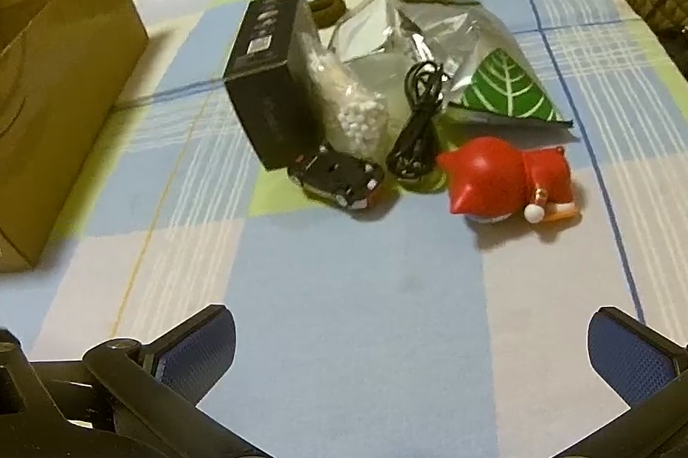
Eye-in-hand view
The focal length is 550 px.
**Question:** Is the red cat figurine near x=497, y=179 narrow enough to fit between gripper fingers that open to 2 centimeters?
A) Yes
B) No
**Answer:** B) No

**Question:** The spot occupied by the green leaf near x=501, y=86 is where the red cat figurine near x=497, y=179 needs to end up; what move in the camera's left/right, up/down and forward/back directions gets it there?
A) 1.3 centimeters right, 5.9 centimeters down, 6.3 centimeters forward
B) 1.3 centimeters right, 5.9 centimeters up, 6.3 centimeters forward
**Answer:** B) 1.3 centimeters right, 5.9 centimeters up, 6.3 centimeters forward

